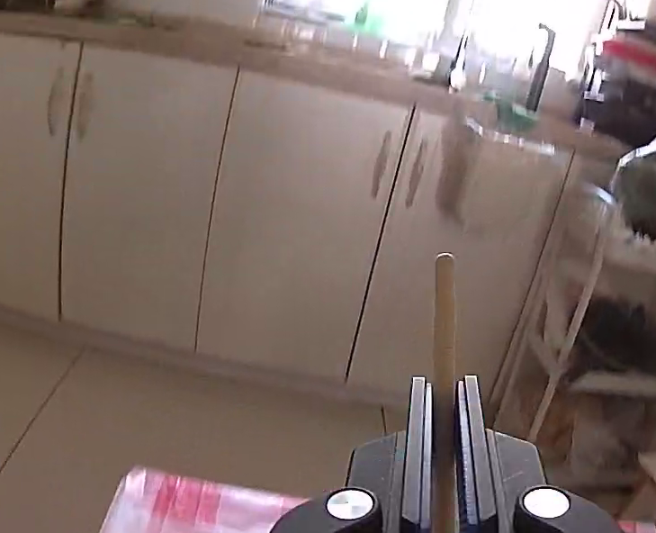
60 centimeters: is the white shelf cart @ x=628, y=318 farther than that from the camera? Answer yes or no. Yes.
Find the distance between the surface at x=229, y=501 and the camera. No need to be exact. 46 centimeters.
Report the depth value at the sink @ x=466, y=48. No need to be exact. 158 centimeters.
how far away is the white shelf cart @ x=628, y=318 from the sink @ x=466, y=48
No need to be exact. 96 centimeters.
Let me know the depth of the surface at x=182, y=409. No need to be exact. 123 centimeters.
